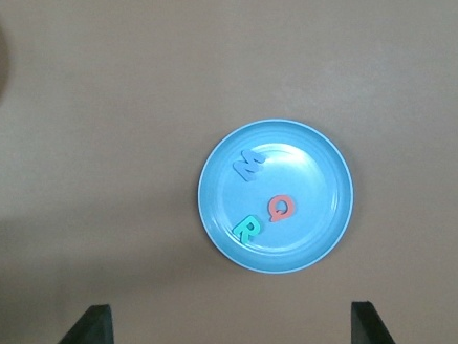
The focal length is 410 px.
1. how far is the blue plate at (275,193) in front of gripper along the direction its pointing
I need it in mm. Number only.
371
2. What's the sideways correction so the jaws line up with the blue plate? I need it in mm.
right: 34
